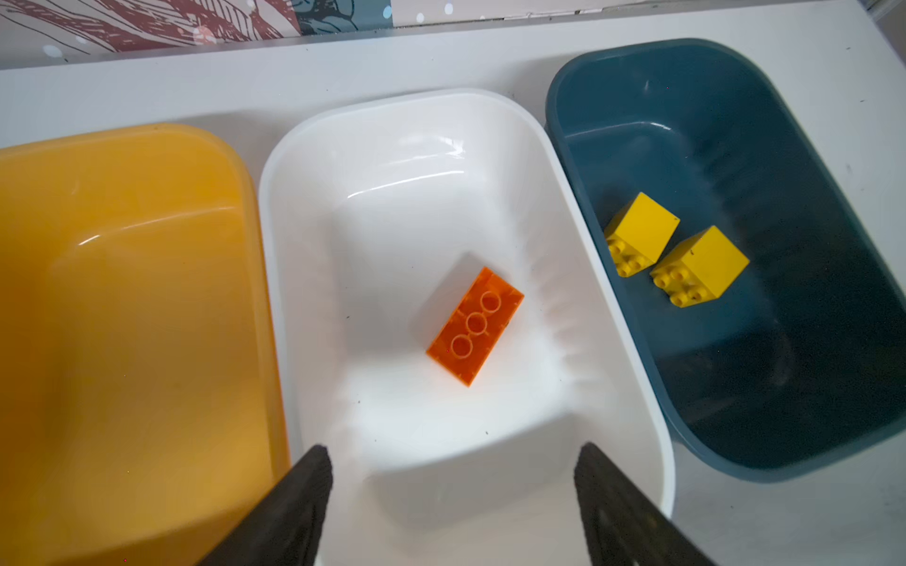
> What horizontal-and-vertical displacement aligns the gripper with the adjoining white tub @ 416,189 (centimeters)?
Left: 2.3 cm, up: 3.5 cm
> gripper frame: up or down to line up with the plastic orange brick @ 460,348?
Down
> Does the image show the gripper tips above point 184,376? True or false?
False
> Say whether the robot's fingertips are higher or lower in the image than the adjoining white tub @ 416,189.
Lower
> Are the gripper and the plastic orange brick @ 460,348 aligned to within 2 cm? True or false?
False
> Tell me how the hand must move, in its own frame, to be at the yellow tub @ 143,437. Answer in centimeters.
Left: 17.7 cm, down: 7.3 cm, forward: 6.6 cm
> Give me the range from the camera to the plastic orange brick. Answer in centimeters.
19.0 cm
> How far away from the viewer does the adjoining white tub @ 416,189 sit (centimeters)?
23.9 cm
